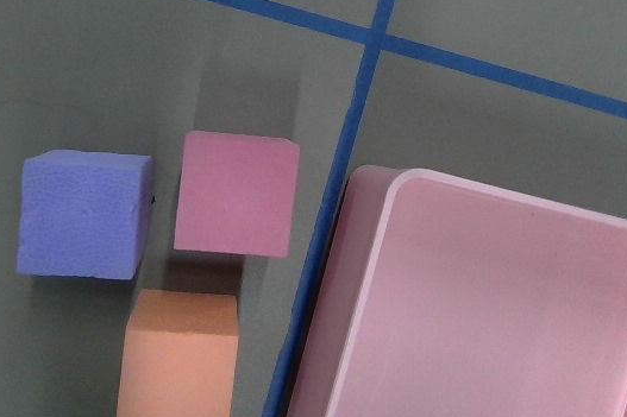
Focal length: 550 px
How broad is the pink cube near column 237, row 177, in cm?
5.9 cm.
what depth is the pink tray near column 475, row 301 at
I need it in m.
0.352 m.
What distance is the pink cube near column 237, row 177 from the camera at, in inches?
11.1 in.
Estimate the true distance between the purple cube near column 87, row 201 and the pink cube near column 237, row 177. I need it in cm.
7.7 cm.
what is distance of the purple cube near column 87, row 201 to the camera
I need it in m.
0.278 m.
